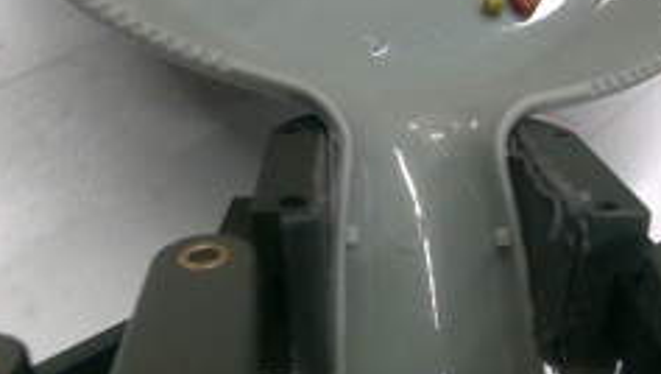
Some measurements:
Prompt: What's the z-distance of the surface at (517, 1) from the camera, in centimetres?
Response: 13.4

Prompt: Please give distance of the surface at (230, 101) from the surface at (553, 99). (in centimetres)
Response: 8.2

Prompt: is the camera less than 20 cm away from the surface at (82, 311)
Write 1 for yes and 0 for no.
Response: 1

